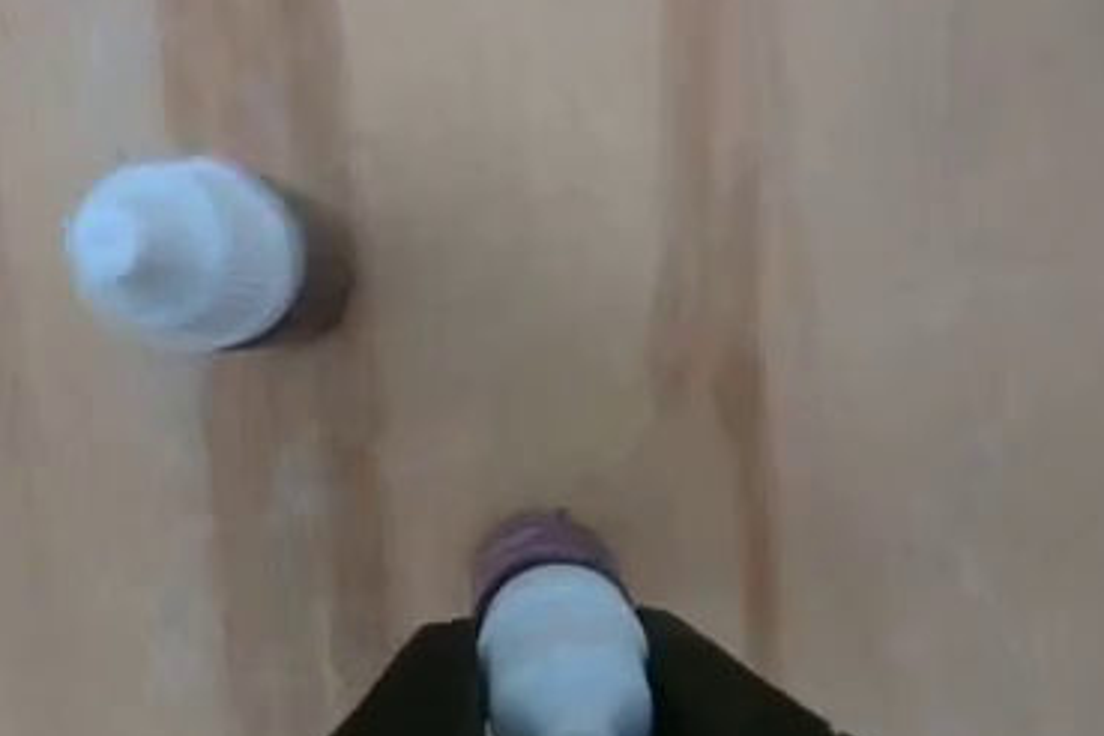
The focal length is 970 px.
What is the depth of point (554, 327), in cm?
11.8
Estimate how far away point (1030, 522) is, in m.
0.117
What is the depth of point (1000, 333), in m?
0.115
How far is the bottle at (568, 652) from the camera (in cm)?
9.0
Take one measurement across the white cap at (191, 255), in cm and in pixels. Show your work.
Actual size ≈ 2.1 cm
Opposite edges: (70, 255), (303, 255)
Size in the image = 303 - 70 = 233 px
